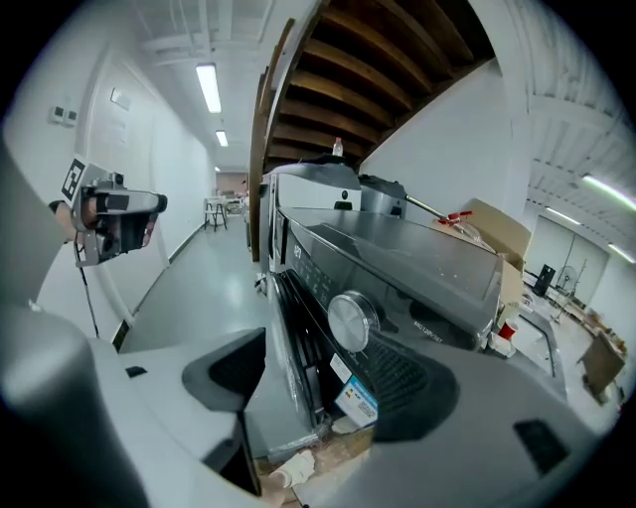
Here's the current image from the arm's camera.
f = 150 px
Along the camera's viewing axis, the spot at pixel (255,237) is one hundred eighty centimetres out.
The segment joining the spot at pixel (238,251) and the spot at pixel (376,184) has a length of two hundred six centimetres.
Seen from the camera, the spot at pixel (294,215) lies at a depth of thirty-six centimetres.
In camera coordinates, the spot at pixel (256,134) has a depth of one hundred twenty-eight centimetres.
